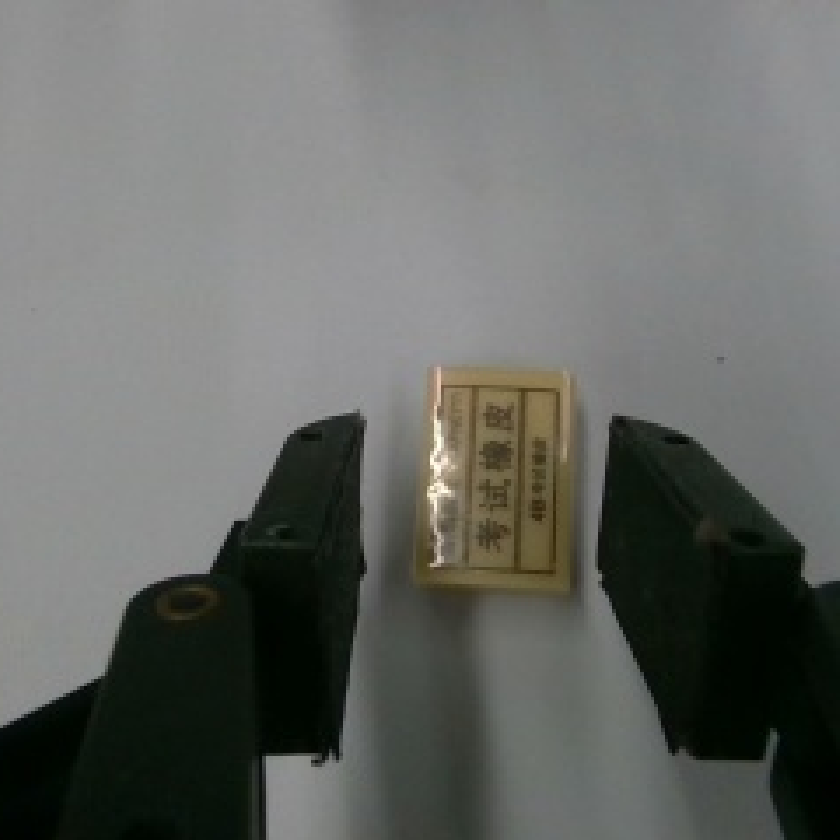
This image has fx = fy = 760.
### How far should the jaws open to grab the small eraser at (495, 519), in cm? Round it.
2 centimeters

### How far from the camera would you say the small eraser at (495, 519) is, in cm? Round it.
11 centimeters

